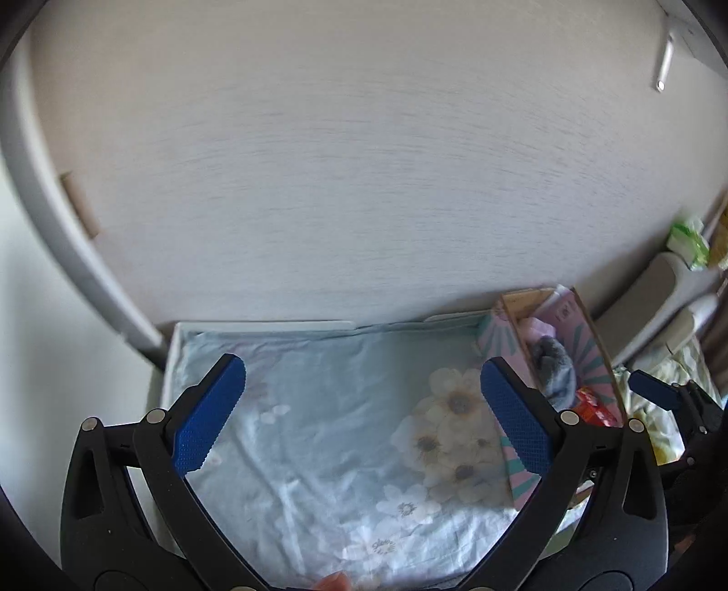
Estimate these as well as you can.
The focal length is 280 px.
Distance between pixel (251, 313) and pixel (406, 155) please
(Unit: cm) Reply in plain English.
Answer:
The distance from pixel (251, 313) to pixel (406, 155) is 29.0cm.
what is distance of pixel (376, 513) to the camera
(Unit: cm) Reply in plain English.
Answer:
From where the picture was taken, pixel (376, 513) is about 27.3cm away.
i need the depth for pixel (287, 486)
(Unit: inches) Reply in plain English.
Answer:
The depth of pixel (287, 486) is 11.2in.
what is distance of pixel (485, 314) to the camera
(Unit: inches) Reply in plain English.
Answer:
In this image, the depth of pixel (485, 314) is roughly 17.6in.
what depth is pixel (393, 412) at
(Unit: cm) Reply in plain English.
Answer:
The z-distance from the camera to pixel (393, 412) is 36.7cm.
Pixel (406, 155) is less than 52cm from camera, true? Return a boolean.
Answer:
True
